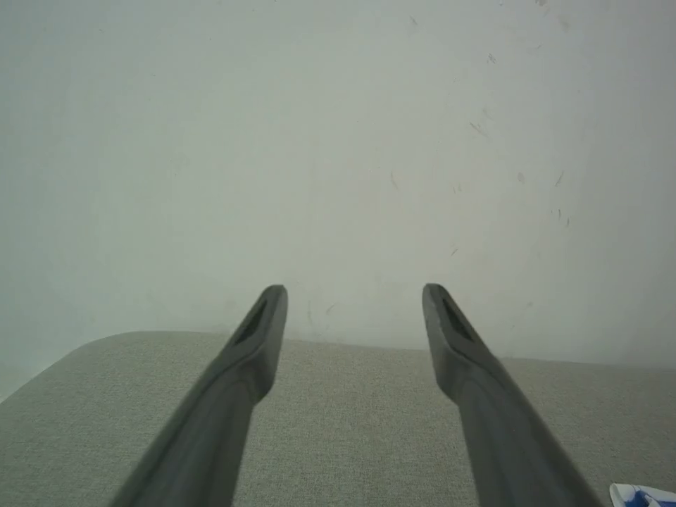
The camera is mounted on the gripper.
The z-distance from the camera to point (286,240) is 587 millimeters.
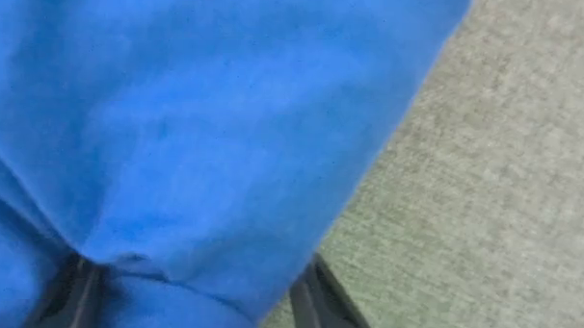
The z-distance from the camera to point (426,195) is 112 millimeters.
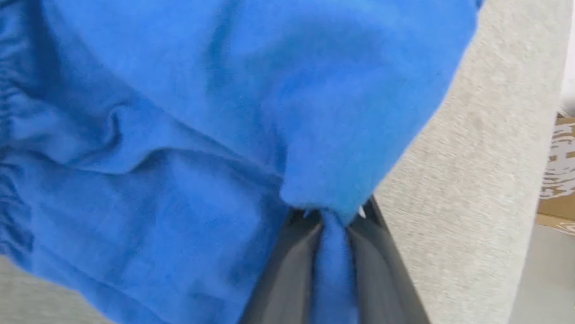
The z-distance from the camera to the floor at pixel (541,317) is 801 millimeters.
